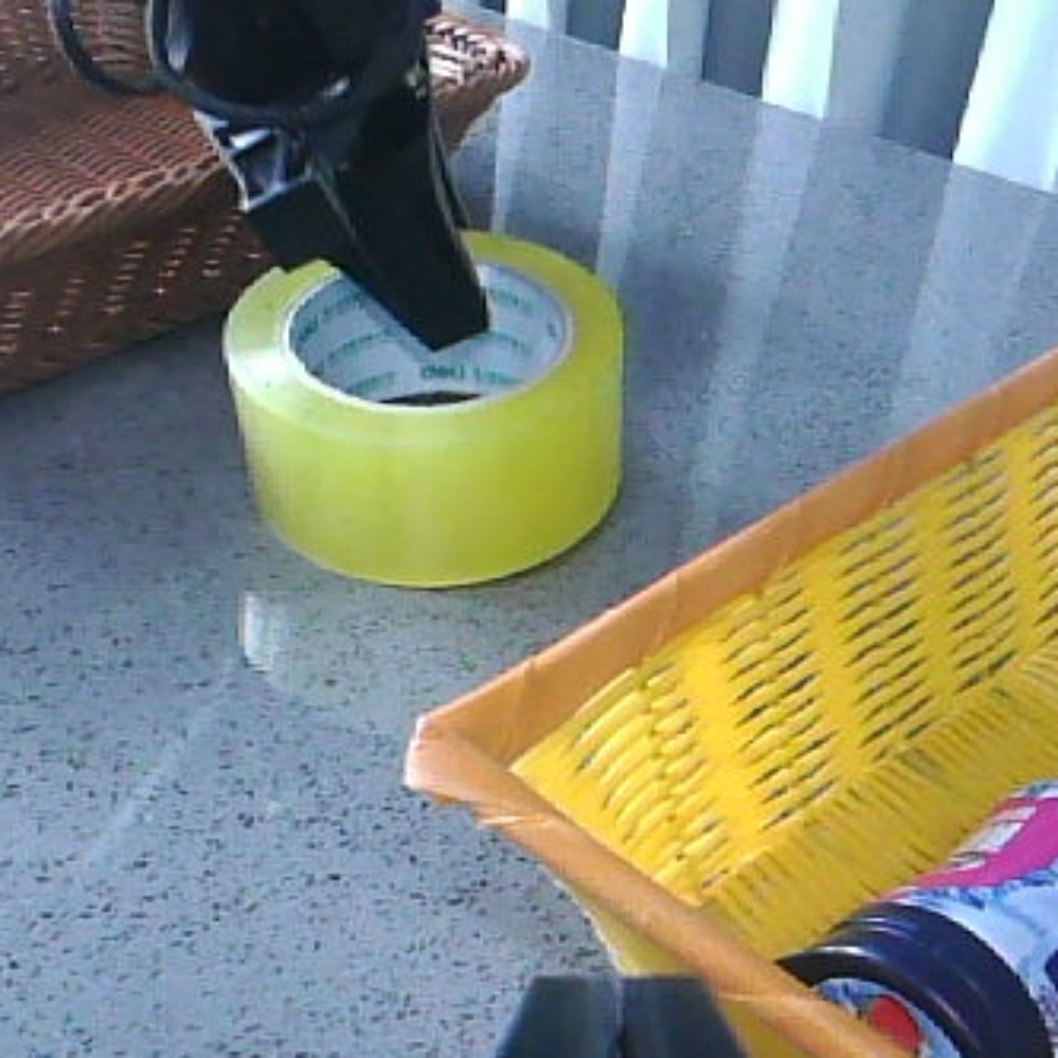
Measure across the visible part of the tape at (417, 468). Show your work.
Physical span ≈ 10.5 cm
Edges: (246, 451), (621, 380)
Span in the image = √((621 − 246)² + (451 − 380)²) = 382 px
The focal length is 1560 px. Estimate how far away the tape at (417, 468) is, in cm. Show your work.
Depth = focal length × physical span / span in the image = 1560 × 10.5 / 382 = 42.9 cm
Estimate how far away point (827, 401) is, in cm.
55.4
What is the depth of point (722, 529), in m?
0.482
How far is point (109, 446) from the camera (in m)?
0.477
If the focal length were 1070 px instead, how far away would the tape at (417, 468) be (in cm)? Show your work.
Depth = focal length × physical span / span in the image = 1070 × 10.5 / 382 = 29.4 cm
